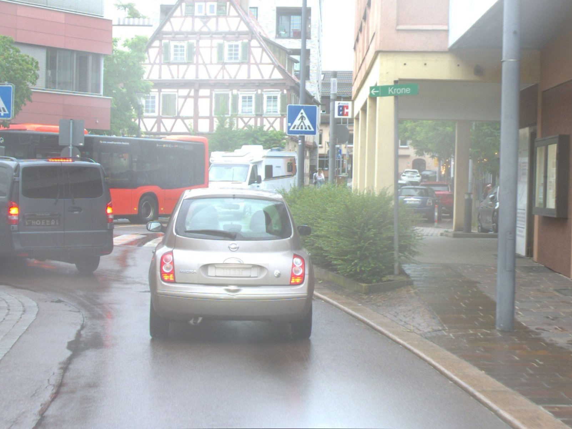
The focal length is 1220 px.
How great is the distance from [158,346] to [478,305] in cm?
453

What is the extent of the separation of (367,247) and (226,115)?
2121 inches

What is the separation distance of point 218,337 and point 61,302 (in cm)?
449

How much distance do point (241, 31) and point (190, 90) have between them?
4.59 m

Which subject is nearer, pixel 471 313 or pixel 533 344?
pixel 533 344

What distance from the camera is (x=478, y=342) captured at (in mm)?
11883

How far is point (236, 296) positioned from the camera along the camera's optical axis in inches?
459

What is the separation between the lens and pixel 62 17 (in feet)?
146

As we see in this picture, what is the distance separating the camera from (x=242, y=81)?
69986 mm

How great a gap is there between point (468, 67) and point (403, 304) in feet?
20.6

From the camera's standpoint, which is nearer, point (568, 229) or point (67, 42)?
point (568, 229)

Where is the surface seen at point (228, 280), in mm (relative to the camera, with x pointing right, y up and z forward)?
(-553, -623, 11728)

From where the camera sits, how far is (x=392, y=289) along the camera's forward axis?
1663cm

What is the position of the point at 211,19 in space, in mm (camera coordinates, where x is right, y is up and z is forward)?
(-4271, 11091, 70183)

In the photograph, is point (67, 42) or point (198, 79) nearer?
point (67, 42)

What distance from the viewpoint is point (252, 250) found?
11822 millimetres

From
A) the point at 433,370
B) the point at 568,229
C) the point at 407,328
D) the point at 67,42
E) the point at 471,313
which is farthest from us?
the point at 67,42

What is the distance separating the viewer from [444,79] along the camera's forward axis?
20187 mm

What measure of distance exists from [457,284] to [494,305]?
2281 mm

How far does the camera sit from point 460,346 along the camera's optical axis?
11866 millimetres

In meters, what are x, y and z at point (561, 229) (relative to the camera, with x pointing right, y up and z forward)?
(4.31, -0.24, 19.24)

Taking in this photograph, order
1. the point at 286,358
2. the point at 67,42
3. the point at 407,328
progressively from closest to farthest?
the point at 286,358, the point at 407,328, the point at 67,42

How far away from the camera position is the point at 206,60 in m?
70.4
